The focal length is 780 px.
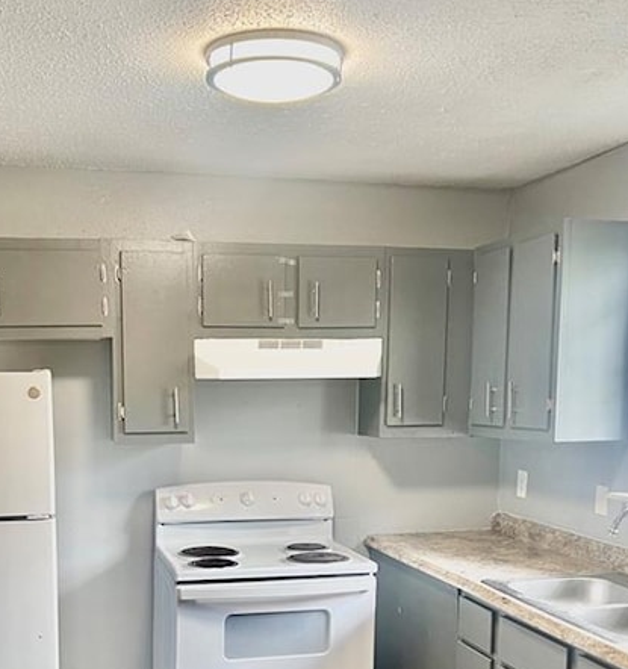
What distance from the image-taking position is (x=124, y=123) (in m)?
2.63

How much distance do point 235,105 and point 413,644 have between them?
7.05 feet

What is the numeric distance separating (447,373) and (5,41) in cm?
215

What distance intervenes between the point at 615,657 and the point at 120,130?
87.7 inches

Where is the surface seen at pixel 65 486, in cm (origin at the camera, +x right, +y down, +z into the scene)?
(-104, 64, 317)

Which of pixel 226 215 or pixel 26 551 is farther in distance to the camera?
pixel 226 215

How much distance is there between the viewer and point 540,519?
3354mm

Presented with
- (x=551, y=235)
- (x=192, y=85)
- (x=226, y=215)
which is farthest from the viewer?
(x=226, y=215)

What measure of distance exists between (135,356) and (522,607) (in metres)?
1.66

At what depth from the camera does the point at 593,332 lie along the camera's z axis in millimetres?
2807

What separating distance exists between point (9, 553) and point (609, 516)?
2161mm

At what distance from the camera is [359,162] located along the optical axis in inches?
126

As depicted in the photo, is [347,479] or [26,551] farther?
[347,479]

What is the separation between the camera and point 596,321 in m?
2.81

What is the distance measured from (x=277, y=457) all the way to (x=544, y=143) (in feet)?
5.50

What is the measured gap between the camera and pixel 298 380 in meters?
3.47

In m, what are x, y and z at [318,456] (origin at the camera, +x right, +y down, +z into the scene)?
(0.02, 0.55, 3.51)

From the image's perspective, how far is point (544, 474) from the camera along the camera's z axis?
3.35 metres

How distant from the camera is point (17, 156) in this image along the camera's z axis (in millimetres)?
3018

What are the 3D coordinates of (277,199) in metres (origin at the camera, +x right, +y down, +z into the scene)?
(-0.16, -0.59, 3.48)

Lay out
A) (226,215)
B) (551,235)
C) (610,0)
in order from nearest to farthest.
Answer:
1. (610,0)
2. (551,235)
3. (226,215)

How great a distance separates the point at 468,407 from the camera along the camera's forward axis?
11.1 ft

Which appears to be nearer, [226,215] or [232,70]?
[232,70]
